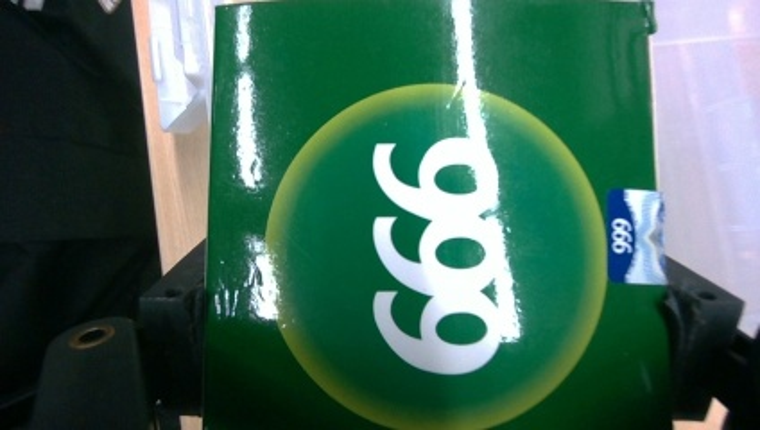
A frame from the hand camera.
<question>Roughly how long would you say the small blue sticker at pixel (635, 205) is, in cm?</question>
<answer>close to 1.5 cm</answer>
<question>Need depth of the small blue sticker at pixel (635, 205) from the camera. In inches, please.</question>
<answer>Around 2.5 in.</answer>
